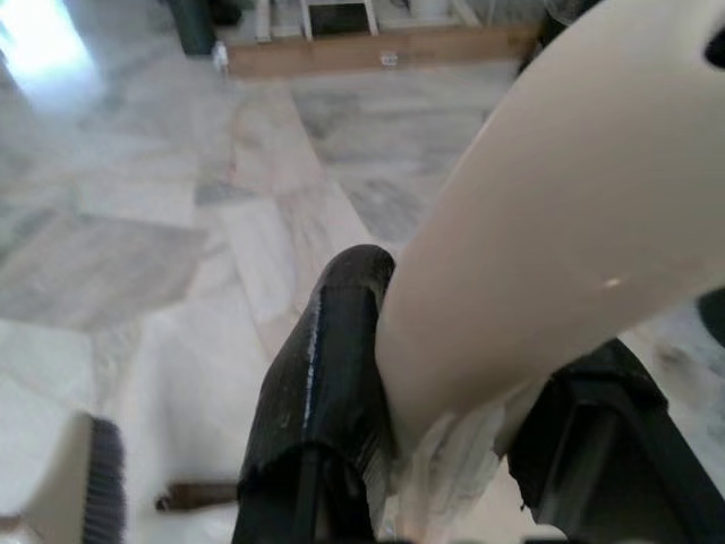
For my depth test, please say which of the spot at pixel (612, 102) and the spot at pixel (276, 289) is the farther object. Return JSON.
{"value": "spot at pixel (276, 289)"}
For my depth test, please say which of the spot at pixel (10, 218) and the spot at pixel (227, 407) is the farther object. Return JSON.
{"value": "spot at pixel (10, 218)"}
For my depth test, please say which of the spot at pixel (248, 265) and the spot at pixel (152, 508) is the farther object. Return JSON.
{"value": "spot at pixel (248, 265)"}
how about the spot at pixel (442, 451), is it farther than 11 cm from the camera
Return JSON.
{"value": false}
